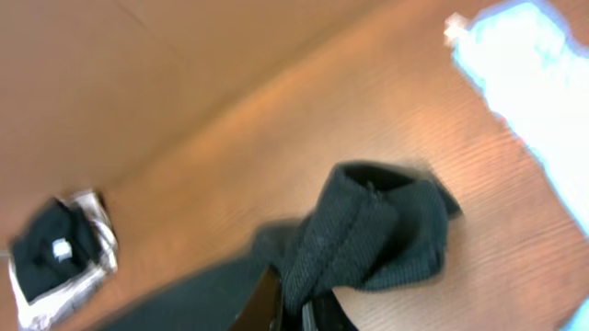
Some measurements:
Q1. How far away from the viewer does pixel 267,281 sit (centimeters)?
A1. 7.4 centimeters.

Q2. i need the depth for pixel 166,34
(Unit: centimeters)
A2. 54.8 centimeters.

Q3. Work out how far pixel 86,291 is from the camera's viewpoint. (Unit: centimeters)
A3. 72.5 centimeters.

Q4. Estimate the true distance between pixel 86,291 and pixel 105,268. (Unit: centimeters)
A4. 7.3 centimeters.

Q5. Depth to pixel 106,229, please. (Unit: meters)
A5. 0.772 meters.

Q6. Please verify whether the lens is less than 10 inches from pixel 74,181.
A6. No.

